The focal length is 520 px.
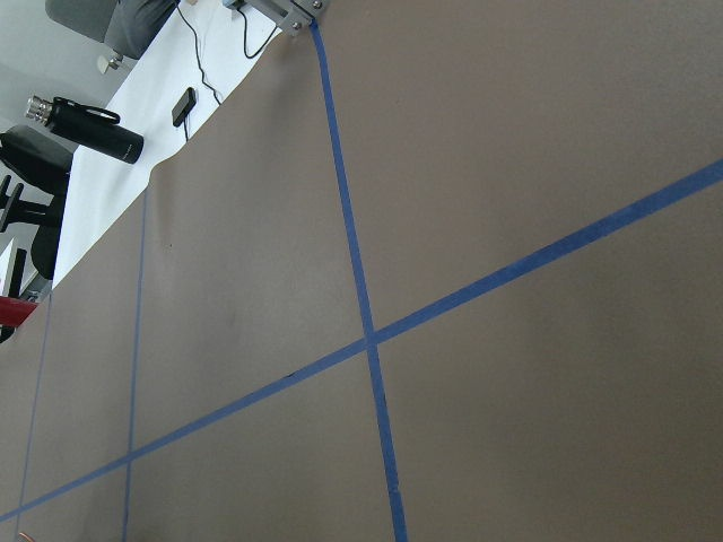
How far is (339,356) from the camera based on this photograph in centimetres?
40.8

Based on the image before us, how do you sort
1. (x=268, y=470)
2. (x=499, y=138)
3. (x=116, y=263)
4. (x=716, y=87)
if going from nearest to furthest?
(x=716, y=87)
(x=499, y=138)
(x=268, y=470)
(x=116, y=263)

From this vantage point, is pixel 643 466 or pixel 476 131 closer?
pixel 643 466

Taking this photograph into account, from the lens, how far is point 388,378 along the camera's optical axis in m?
0.367

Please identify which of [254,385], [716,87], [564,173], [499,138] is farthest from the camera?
[254,385]

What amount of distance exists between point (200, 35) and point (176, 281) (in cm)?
69.8

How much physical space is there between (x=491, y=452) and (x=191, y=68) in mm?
1046

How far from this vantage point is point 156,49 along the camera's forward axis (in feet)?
4.274

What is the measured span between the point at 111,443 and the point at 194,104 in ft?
2.170

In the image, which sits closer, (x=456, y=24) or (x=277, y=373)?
(x=456, y=24)

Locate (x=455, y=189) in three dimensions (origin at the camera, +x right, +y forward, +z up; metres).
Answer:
(0.066, 0.366, 0.056)

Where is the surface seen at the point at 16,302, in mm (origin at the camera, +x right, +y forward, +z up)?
(-808, 1215, -77)

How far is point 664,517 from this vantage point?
0.233 metres

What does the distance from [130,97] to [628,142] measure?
1355 mm

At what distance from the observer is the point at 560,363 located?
0.931 ft

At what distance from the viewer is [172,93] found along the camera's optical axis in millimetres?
1139

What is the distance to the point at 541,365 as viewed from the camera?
0.955 feet

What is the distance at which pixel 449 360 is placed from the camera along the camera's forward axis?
13.19 inches

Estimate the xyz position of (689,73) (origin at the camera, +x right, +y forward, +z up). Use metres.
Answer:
(0.172, 0.273, 0.103)

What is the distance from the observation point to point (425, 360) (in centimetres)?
34.9

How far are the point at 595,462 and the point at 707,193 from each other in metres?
0.143

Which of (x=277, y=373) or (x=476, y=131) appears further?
(x=277, y=373)

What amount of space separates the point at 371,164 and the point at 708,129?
0.800ft
